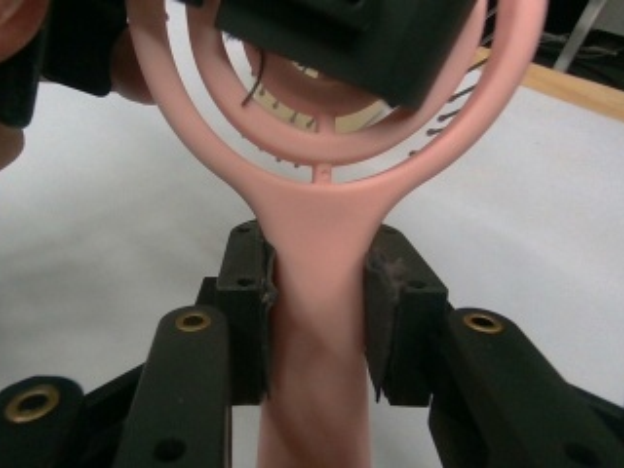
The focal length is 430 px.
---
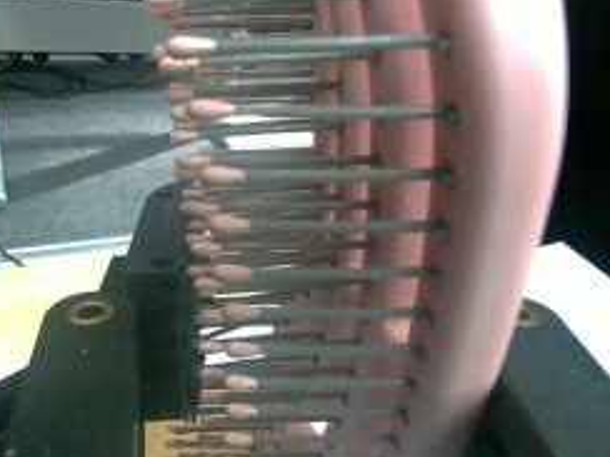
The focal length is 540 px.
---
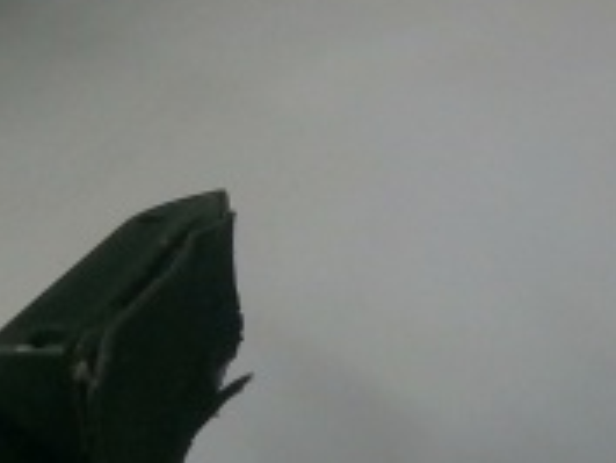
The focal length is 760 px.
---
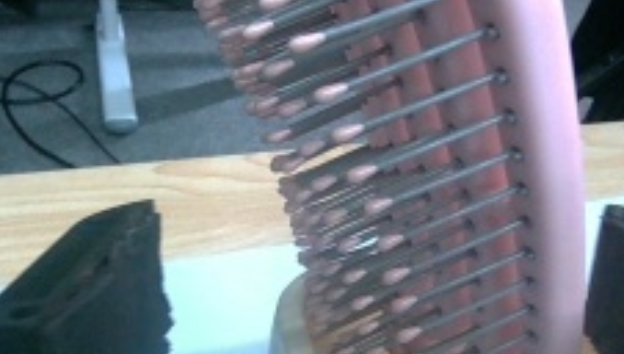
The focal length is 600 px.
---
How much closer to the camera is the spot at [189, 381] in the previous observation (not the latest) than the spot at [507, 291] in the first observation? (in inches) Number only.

5.7

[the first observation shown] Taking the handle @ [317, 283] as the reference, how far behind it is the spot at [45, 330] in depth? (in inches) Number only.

4.2

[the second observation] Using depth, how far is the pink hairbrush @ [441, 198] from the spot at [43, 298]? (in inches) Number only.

13.5

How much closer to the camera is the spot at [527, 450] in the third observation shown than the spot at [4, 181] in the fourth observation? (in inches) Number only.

6.7

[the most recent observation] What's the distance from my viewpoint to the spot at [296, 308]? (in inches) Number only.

5.1

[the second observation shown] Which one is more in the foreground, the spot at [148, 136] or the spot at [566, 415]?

spot at [566, 415]

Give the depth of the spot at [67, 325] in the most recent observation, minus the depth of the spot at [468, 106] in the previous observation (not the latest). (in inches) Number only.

-6.9

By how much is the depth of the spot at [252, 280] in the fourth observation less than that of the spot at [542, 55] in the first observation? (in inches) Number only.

57.5

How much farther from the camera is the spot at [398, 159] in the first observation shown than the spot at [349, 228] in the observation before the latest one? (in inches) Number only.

3.0

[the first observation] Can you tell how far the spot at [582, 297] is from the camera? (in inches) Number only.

9.1

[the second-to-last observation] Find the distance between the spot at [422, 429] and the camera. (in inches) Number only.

6.6

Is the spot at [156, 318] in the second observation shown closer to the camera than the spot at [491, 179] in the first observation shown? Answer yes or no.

Yes

